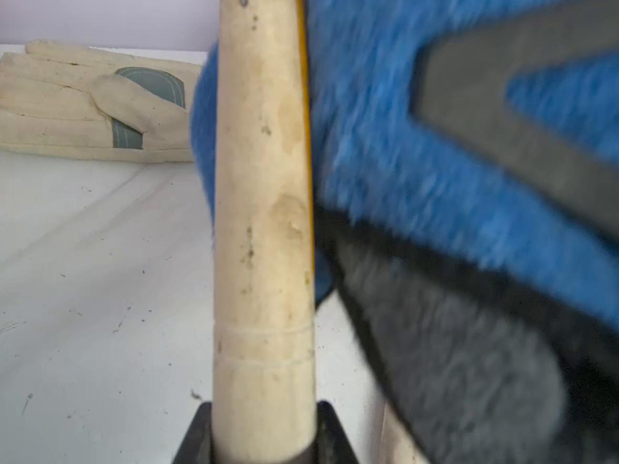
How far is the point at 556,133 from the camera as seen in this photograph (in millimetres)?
67

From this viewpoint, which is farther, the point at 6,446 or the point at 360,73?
the point at 6,446

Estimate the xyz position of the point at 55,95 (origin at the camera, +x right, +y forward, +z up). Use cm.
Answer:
(-21.2, 27.1, 10.7)

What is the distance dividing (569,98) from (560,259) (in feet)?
0.091

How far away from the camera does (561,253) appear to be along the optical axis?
67 mm

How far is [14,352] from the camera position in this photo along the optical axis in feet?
0.618

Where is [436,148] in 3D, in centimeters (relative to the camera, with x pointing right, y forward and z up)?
(2.3, 6.9, 1.5)

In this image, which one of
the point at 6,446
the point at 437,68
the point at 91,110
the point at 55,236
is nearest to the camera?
the point at 437,68

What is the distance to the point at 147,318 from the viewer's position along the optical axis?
0.227 m

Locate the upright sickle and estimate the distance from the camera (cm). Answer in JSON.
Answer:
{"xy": [259, 156], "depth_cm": 7.4}

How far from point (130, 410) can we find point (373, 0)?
0.728 ft

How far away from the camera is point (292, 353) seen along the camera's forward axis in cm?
7.3

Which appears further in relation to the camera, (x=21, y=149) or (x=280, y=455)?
(x=21, y=149)

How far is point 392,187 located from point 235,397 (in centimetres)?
5.0

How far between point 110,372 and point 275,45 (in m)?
0.206

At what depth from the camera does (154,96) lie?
0.306 m

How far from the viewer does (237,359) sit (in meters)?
0.071

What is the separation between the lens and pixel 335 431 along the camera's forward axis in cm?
7.8
